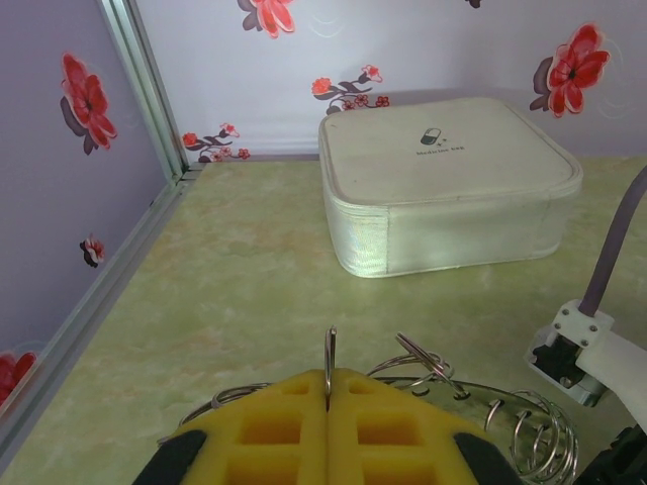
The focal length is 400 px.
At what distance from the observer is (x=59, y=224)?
1.519 ft

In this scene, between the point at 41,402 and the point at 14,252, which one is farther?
the point at 14,252

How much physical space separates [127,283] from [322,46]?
40.4 cm

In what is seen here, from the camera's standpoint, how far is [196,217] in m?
0.537

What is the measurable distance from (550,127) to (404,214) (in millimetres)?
367

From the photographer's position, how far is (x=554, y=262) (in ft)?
1.383

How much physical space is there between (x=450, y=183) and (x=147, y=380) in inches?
13.25

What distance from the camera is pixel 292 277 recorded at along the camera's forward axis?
43.6 centimetres

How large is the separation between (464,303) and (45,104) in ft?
1.651

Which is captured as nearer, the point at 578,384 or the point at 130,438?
the point at 578,384

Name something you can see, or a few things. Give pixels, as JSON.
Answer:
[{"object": "keyring", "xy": [331, 354]}]

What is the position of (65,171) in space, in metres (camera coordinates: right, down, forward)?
(-0.310, -0.085, 0.472)

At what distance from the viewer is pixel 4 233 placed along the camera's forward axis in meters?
0.397

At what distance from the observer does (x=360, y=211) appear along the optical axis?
37.3 centimetres

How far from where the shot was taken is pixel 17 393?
388mm

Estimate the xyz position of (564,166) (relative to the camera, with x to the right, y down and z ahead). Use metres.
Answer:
(0.243, -0.077, 0.397)

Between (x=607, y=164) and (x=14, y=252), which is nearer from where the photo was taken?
(x=14, y=252)

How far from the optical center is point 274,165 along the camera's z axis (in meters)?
0.631
